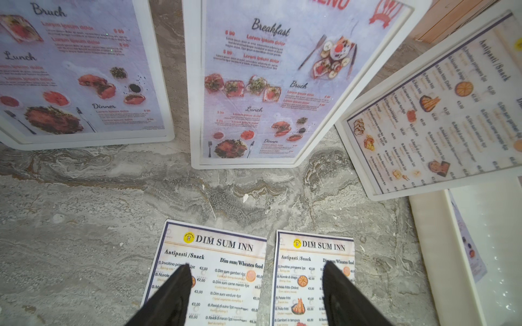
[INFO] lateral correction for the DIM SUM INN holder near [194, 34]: Left: 4 cm.
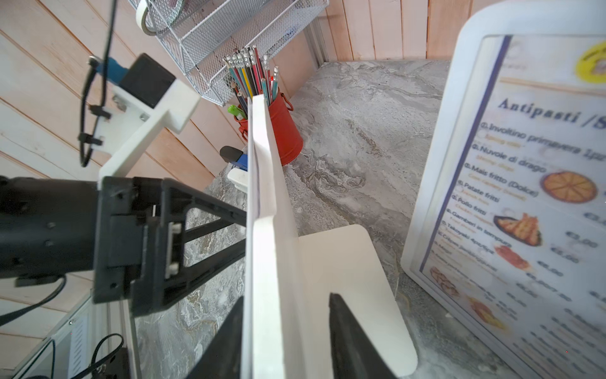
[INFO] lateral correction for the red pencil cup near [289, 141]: Left: 1 cm.
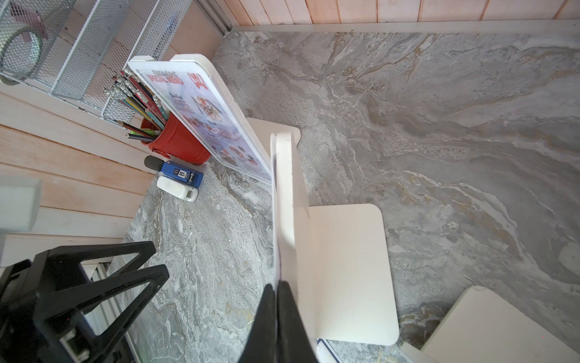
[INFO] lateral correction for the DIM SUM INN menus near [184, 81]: Left: 11 cm.
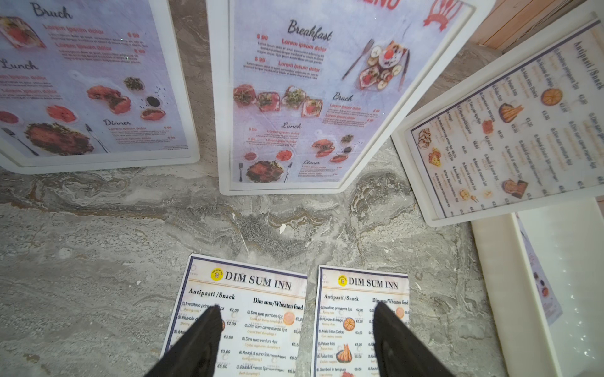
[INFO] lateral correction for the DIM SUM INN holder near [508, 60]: Right: 23 cm.
